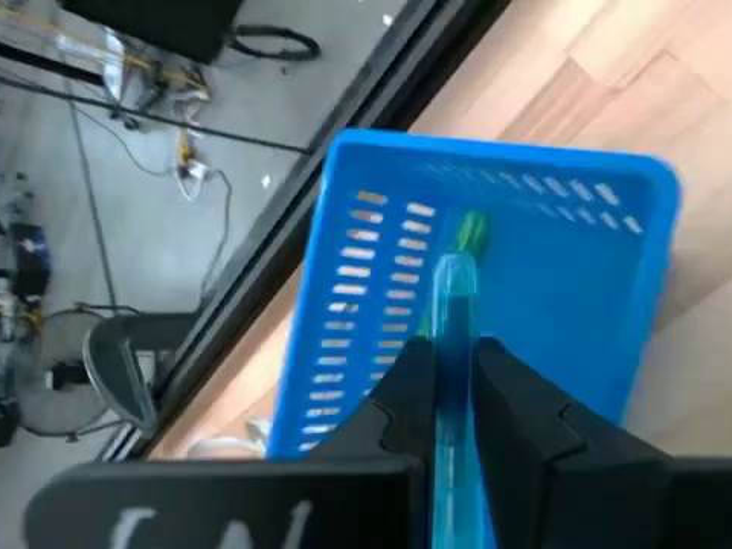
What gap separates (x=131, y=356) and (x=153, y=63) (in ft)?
7.691

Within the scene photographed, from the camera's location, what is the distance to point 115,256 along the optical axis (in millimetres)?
2921

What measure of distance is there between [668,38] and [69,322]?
2732 millimetres

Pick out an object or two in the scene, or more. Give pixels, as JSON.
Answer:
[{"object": "light-blue marker", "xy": [456, 290]}, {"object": "blue mesh basket", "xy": [560, 305]}]

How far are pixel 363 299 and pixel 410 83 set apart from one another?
9.4cm

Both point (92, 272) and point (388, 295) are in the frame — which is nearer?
point (388, 295)

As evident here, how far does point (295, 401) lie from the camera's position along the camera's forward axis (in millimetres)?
184

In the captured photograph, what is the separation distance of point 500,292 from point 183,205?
234.3 centimetres

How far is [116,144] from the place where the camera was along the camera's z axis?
297.7 cm

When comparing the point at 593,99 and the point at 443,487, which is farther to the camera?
the point at 593,99

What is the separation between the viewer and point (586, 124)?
0.536ft

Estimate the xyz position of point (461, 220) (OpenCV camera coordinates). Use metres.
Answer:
(0.037, -0.021, 0.190)

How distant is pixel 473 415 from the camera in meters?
0.095

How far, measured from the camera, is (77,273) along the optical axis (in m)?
3.393

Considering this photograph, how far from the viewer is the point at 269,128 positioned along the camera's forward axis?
1861mm

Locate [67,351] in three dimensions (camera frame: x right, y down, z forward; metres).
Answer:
(-1.394, 0.364, 2.441)

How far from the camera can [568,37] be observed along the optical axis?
0.170m

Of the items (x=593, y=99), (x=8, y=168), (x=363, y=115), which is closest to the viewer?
(x=593, y=99)
